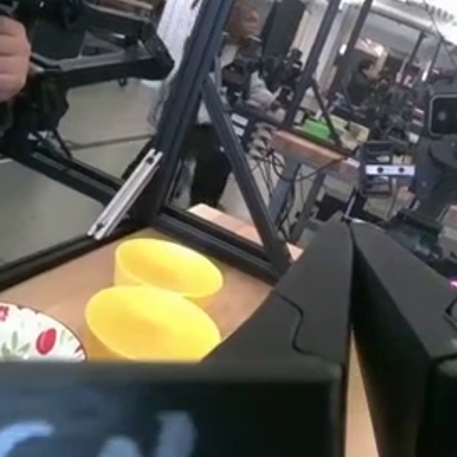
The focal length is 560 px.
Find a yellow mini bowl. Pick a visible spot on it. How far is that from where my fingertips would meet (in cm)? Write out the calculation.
Where the fingertips would meet: at (340, 253), depth ≈ 10.9 cm
Yellow mini bowl: at (145, 326), depth ≈ 56.2 cm
Ahead = object depth - fingertip depth = 56.2 - 10.9 = 45.3 cm
Right of the fingertips ≈ -15.4 cm
Down from the fingertips ≈ 15.2 cm
Distance = √(ahead² + right² + down²) = √(45.3² + (-15.4)² + 15.2²) = 50.2 cm
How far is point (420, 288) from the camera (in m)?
0.076
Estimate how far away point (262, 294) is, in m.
0.758
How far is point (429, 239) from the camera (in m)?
0.698
